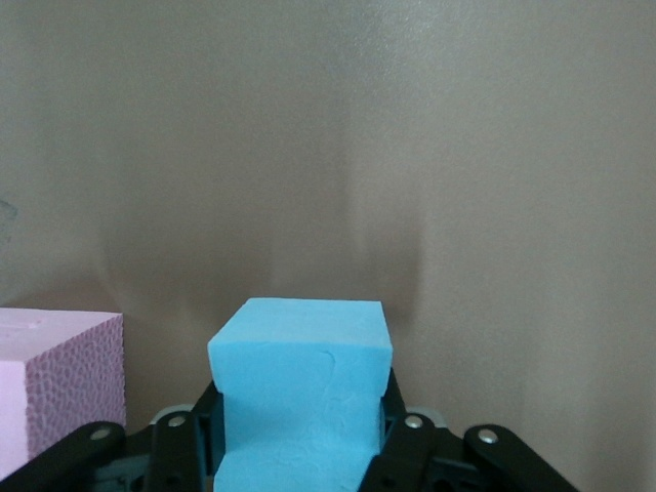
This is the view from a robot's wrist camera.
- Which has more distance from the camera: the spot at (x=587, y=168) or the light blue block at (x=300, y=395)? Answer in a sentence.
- Of the two, the light blue block at (x=300, y=395) and the spot at (x=587, y=168), the farther is the spot at (x=587, y=168).
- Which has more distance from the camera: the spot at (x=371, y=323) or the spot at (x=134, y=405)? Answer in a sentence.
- Of the two, the spot at (x=134, y=405) and the spot at (x=371, y=323), the farther is the spot at (x=134, y=405).
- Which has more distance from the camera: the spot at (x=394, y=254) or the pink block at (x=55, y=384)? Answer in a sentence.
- Of the two, the pink block at (x=55, y=384) and the spot at (x=394, y=254), the farther is the spot at (x=394, y=254).
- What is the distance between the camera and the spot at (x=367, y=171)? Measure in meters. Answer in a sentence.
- The distance between the lens and the spot at (x=367, y=171) is 0.176 metres.
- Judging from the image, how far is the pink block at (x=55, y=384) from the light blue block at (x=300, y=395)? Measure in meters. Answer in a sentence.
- The light blue block at (x=300, y=395) lies at a distance from the pink block at (x=55, y=384) of about 0.092 metres.
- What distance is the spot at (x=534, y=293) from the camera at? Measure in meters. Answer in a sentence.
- In this image, the depth of the spot at (x=534, y=293) is roughly 0.180 metres.
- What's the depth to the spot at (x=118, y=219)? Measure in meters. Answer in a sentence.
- In camera coordinates, the spot at (x=118, y=219) has a depth of 0.182 metres.
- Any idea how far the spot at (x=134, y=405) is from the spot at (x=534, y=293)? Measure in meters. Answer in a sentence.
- The straight-line distance between the spot at (x=134, y=405) and the spot at (x=534, y=293) is 0.197 metres.
